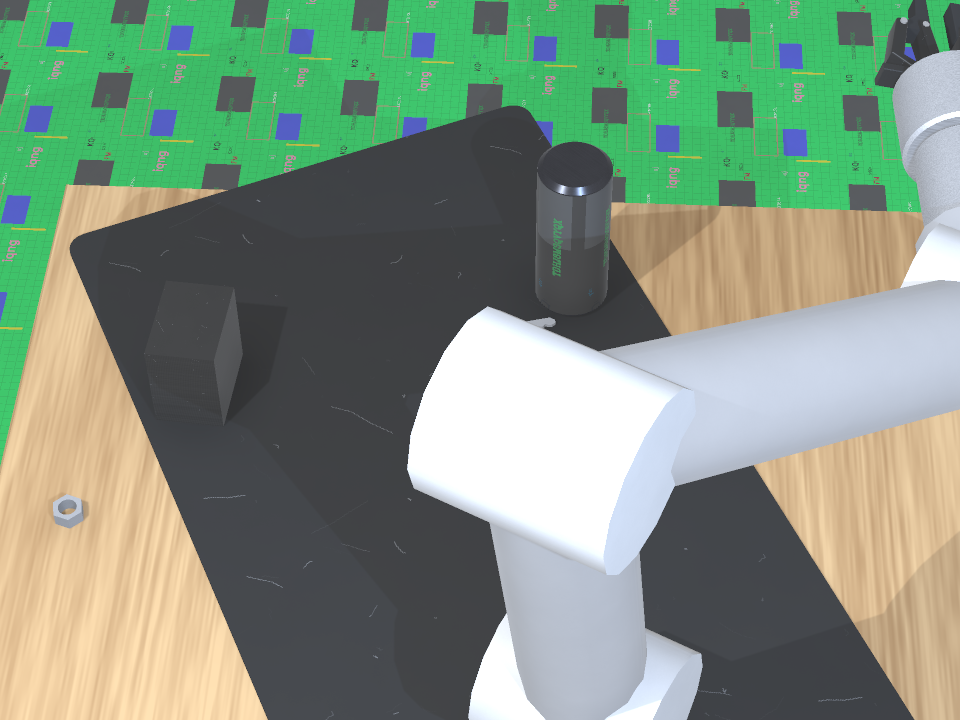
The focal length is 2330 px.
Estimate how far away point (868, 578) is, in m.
1.560
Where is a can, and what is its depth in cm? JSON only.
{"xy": [573, 227], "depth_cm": 163.3}
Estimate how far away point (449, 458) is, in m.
1.092
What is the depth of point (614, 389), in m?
1.079
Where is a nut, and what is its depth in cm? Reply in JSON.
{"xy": [65, 505], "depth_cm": 160.0}
